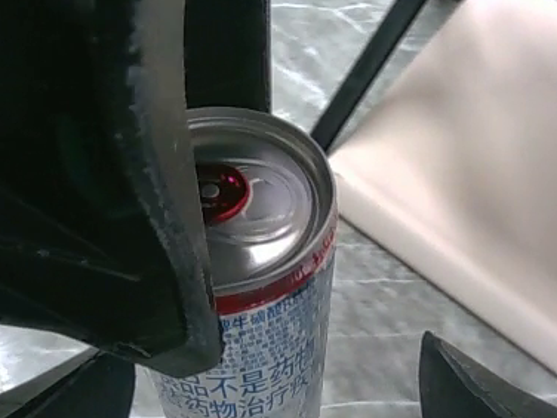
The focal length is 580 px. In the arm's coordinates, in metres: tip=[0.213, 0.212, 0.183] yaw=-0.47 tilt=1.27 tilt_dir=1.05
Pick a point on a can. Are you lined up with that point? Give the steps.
Can: pixel (242, 417)
Spot straight below the gripper: (273, 349)
Error right in the picture ≈ -0.007 m
Error up in the picture ≈ -0.016 m
Picture right, in the arm's axes = (cos(yaw), sin(yaw)) = (cos(-0.47), sin(-0.47)) = (0.892, -0.453)
Picture up, in the arm's axes = (-sin(yaw), cos(yaw)) = (0.453, 0.892)
Move = error right × picture right + error up × picture up = -0.007 × (0.892, -0.453) + (-0.016) × (0.453, 0.892) = (-0.013, -0.011) m
Goal = tip + move = (0.213, 0.212) + (-0.013, -0.011) = (0.200, 0.201) m
Distance to move = √((-0.013)² + (-0.011)²) = 0.017 m
Lined up (within 0.02 m)? 0.017 < 0.02, so yes
